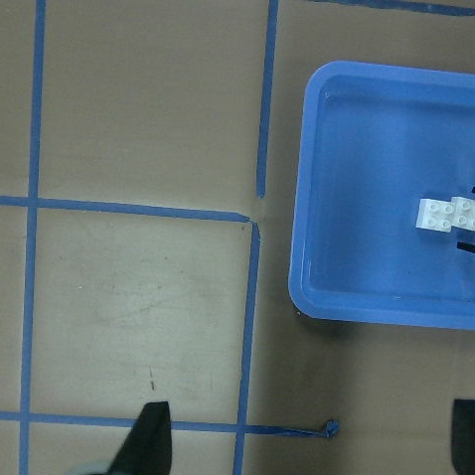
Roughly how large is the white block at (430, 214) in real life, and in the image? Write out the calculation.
Physical size: about 3.6 cm
Opposite edges: (418, 212), (452, 218)
Size in pixels = sqrt((452 - 418)^2 + (218 - 212)^2) = 35 px
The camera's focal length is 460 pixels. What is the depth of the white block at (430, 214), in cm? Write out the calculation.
Distance = focal length * physical size / size in pixels = 460 * 3.6 / 35 = 47.3 cm
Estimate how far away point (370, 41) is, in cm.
49.5
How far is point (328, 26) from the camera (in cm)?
49.2
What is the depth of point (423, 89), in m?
0.49
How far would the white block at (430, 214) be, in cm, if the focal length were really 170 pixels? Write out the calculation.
Distance = focal length * physical size / size in pixels = 170 * 3.6 / 35 = 17.5 cm
